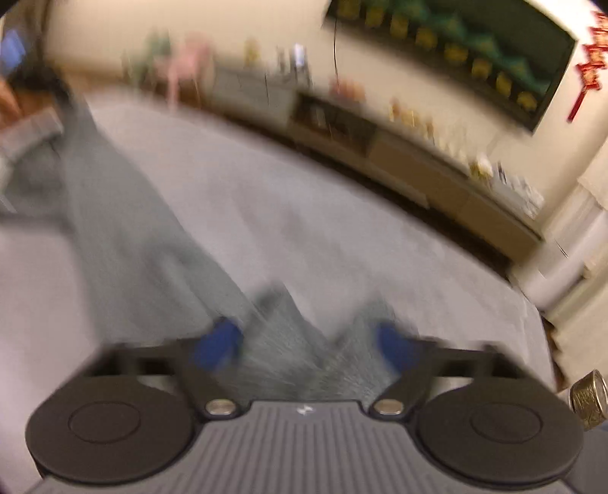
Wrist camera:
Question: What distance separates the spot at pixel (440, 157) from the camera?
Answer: Roughly 137 cm

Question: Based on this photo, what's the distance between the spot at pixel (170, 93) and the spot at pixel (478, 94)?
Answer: Roughly 213 cm

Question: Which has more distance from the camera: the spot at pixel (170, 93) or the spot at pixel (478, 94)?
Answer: The spot at pixel (170, 93)

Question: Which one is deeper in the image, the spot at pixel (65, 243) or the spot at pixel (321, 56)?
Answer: The spot at pixel (321, 56)

